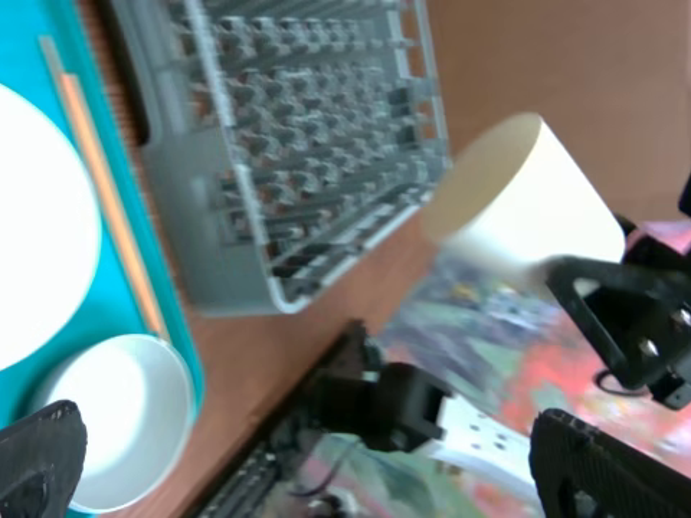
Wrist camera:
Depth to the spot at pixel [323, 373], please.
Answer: Approximately 575 millimeters.
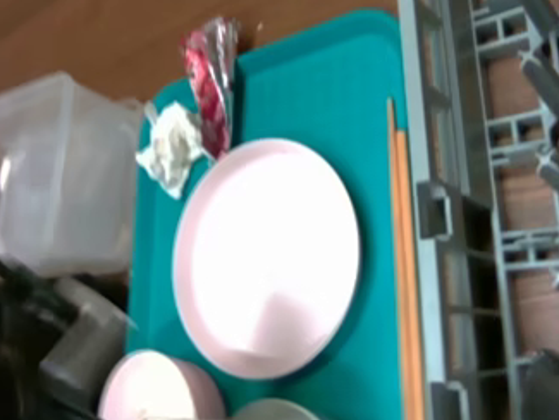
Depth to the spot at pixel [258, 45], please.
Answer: Approximately 512 millimeters.
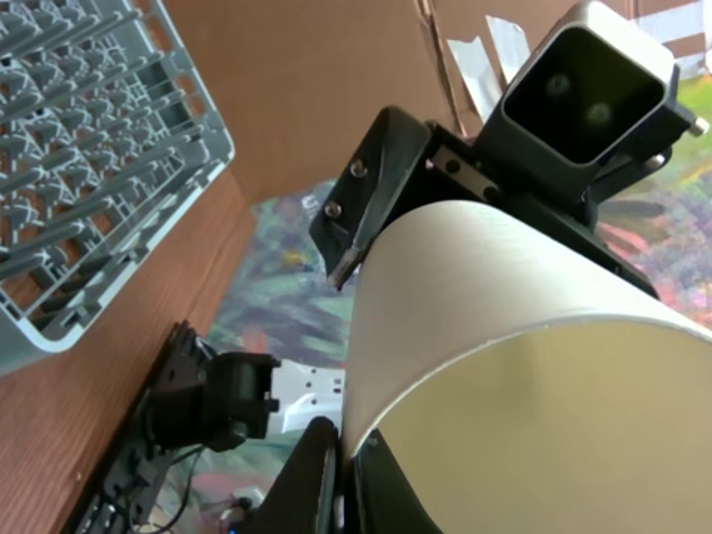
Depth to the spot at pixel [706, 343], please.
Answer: Approximately 91 millimeters.
